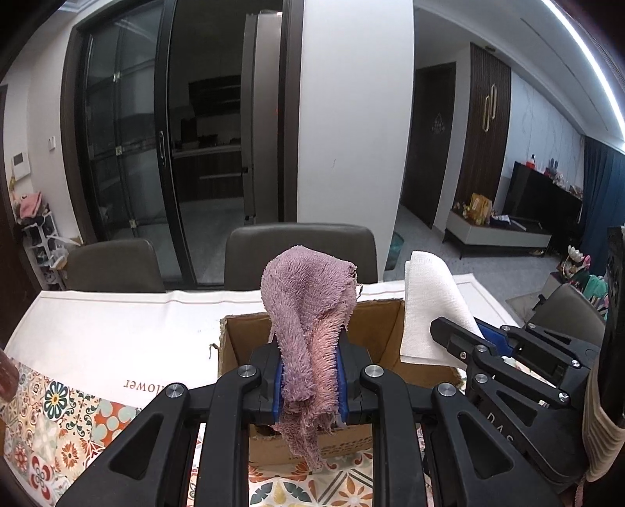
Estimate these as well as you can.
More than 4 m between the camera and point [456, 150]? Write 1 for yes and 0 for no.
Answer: 0
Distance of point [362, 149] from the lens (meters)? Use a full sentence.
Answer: The photo places point [362, 149] at a depth of 1.13 m.
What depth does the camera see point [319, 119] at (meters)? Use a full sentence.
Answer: From the look of it, point [319, 119] is 1.02 m from the camera.
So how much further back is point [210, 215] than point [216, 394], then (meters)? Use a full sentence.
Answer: Along the viewing axis, point [210, 215] lies beyond point [216, 394] by 2.65 m.
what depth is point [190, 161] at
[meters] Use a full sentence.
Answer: From the lens, point [190, 161] is about 2.72 m away.
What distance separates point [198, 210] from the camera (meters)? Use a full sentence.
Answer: In this image, the depth of point [198, 210] is roughly 2.87 m.
